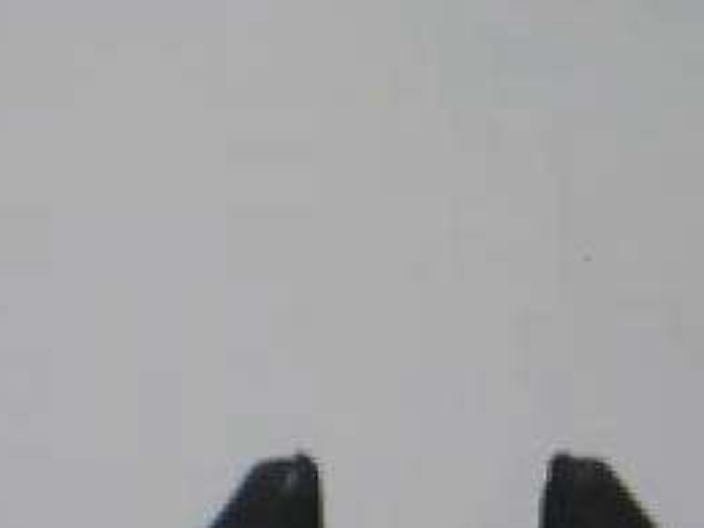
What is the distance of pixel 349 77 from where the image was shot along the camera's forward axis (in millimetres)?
489

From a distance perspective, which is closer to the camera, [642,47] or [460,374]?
[460,374]

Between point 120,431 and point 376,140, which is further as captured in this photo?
point 376,140

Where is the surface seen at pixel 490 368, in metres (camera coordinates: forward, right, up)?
(0.405, 0.042, -0.032)

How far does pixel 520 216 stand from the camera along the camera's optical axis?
44.6 cm

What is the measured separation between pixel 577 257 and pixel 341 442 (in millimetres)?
102

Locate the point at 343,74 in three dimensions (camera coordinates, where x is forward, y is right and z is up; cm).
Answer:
(49.0, -0.3, 7.0)

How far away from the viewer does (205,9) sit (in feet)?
1.685

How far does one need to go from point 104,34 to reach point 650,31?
20.9 cm

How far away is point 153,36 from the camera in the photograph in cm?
50.3

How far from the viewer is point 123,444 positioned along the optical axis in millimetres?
386

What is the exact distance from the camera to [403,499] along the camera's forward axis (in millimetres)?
375

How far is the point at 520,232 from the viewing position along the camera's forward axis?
0.441 m

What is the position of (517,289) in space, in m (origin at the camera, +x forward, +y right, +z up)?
(0.425, 0.053, -0.008)

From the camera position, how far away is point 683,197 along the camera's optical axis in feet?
1.487

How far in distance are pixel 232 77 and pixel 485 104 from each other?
0.093 m

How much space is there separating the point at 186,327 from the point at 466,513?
0.105 m

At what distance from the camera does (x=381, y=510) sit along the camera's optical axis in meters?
0.373

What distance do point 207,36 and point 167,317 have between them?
0.133 m

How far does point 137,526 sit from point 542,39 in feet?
0.805
